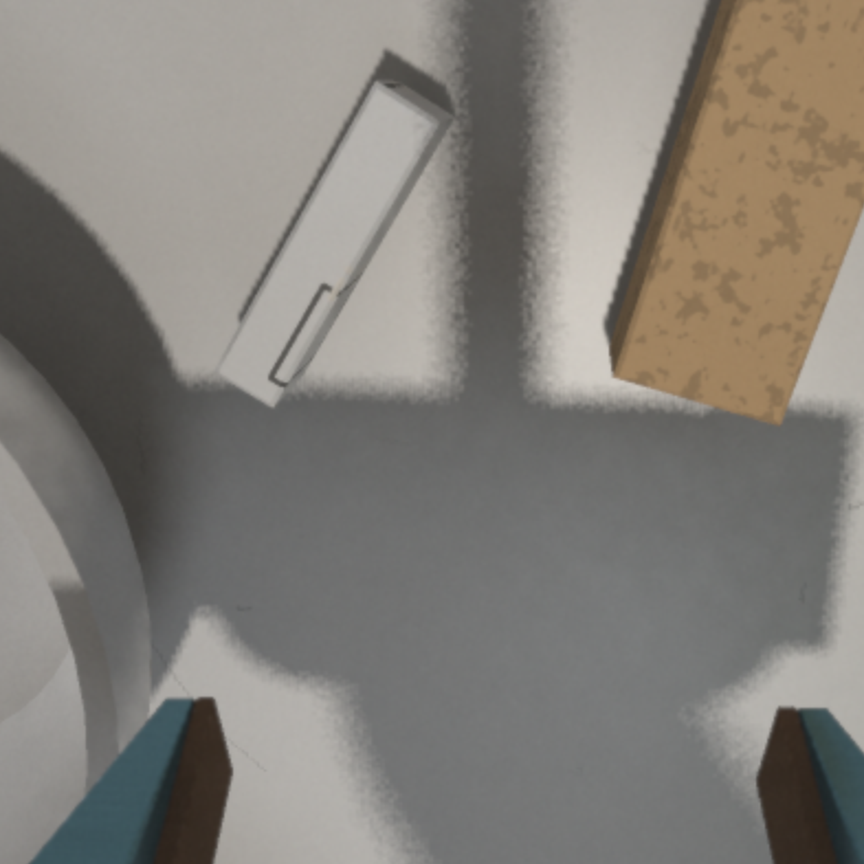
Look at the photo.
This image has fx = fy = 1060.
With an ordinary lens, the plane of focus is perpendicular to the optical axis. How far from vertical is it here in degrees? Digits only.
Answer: 70
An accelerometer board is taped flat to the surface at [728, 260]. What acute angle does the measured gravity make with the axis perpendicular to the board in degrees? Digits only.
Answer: 0
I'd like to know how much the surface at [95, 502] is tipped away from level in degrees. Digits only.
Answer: 76
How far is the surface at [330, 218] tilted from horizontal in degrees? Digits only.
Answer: 0
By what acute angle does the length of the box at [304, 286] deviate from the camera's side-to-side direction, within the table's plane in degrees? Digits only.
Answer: 59
